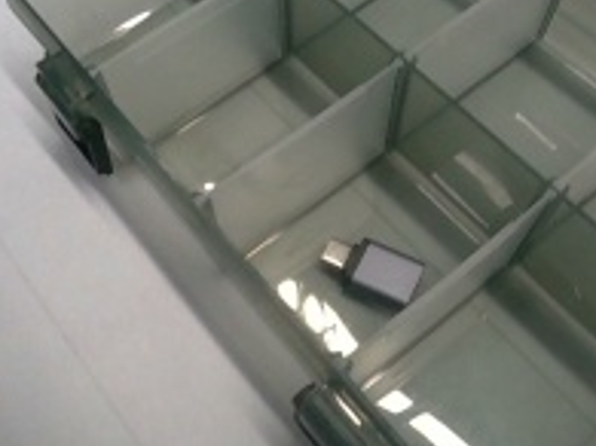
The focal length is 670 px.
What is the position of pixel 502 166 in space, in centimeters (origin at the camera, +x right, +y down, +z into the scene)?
(4.8, -1.3, 16.0)

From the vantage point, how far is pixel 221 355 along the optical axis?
0.585 feet

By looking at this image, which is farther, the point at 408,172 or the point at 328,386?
the point at 408,172

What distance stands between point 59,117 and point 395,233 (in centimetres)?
10.0

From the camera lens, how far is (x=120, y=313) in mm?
184

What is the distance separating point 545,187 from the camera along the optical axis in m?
0.152

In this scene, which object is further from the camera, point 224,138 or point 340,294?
point 224,138

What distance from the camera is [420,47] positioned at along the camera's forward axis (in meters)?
0.168

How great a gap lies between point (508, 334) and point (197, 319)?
83 mm

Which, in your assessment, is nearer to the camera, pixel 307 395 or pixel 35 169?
pixel 307 395

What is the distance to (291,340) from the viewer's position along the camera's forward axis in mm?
143

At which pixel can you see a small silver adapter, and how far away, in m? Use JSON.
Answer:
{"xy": [377, 270], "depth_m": 0.178}

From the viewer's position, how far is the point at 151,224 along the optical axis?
196 millimetres

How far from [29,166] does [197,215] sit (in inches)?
3.35

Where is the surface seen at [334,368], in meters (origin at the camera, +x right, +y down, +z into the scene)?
(0.007, 0.029, 0.131)

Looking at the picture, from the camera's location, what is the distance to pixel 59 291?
0.188 metres

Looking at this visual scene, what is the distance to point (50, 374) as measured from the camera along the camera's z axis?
17.7 centimetres

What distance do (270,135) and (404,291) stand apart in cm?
6.6
